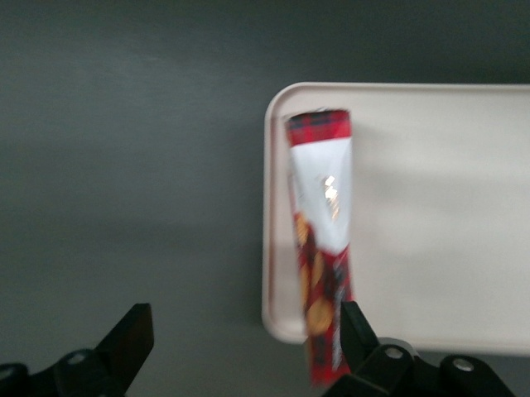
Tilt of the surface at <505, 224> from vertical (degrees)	88
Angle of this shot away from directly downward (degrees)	13
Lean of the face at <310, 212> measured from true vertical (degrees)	63
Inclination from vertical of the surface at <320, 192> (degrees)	84
